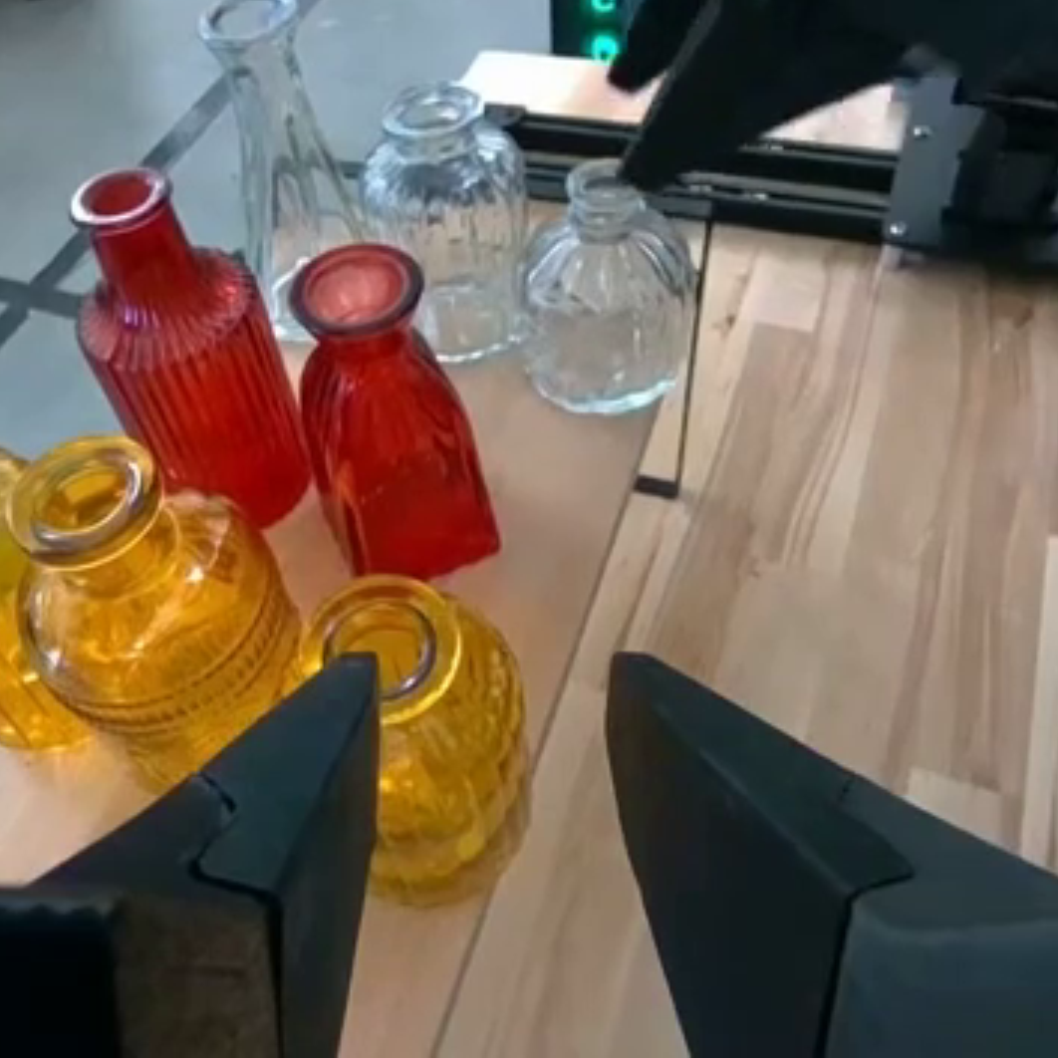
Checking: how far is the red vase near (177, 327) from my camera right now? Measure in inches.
11.4 in.
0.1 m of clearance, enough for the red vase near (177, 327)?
Yep.
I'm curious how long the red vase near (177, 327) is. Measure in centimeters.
12.7 cm.
